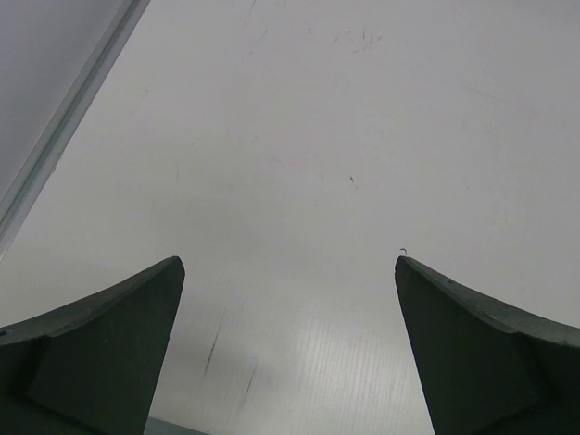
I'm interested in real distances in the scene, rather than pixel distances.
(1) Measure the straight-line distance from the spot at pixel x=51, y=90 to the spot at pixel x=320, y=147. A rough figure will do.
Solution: 326mm
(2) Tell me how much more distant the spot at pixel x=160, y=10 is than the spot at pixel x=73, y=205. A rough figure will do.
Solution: 101mm
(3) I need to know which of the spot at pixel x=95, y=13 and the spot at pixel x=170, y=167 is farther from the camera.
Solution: the spot at pixel x=95, y=13
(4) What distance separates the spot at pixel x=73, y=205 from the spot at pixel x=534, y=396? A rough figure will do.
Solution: 403mm
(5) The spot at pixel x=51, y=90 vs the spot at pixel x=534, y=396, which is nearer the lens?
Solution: the spot at pixel x=534, y=396
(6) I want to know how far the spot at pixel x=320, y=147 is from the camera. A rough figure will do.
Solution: 415mm
